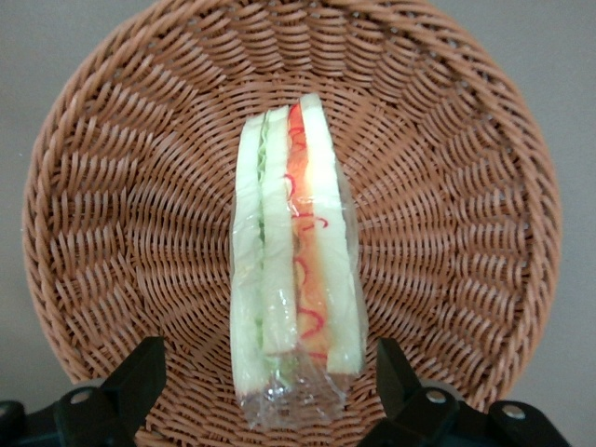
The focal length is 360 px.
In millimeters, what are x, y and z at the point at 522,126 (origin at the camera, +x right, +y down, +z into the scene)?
(110, -51, 178)

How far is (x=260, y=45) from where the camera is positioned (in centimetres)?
20.2

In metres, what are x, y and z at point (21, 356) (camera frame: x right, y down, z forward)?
(-0.212, 0.097, 0.274)

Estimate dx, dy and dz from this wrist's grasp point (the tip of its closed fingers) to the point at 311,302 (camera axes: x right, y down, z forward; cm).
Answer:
(1.6, -2.5, -2.8)

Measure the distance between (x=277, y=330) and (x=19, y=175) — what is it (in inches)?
9.28

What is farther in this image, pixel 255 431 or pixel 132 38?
pixel 255 431

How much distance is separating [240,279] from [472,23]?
21.5cm

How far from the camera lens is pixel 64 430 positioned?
90mm

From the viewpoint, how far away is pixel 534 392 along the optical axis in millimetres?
263

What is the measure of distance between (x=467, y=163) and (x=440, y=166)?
0.062ft

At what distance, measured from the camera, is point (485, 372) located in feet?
0.671

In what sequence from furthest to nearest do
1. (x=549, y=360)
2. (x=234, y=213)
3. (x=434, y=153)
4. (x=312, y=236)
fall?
1. (x=549, y=360)
2. (x=434, y=153)
3. (x=234, y=213)
4. (x=312, y=236)

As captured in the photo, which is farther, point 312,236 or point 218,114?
point 218,114

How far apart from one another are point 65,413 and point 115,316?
151 mm

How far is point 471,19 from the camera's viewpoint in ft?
0.740

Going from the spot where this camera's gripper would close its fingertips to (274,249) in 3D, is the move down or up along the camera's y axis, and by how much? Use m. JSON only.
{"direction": "up", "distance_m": 0.044}

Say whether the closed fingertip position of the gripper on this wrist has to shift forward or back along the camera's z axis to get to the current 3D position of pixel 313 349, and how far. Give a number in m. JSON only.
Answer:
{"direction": "back", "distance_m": 0.033}

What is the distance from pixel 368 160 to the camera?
0.735 feet

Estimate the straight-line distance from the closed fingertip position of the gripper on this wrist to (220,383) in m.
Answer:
0.116

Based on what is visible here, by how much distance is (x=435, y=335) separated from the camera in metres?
0.238

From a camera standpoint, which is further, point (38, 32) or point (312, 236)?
point (38, 32)

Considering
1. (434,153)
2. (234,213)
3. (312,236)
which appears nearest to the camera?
(312,236)

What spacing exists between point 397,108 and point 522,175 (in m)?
0.081

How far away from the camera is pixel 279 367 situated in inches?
5.13

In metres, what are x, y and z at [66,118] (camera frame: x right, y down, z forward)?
(-0.123, -0.057, 0.188)

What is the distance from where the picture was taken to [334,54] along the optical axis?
0.203 metres
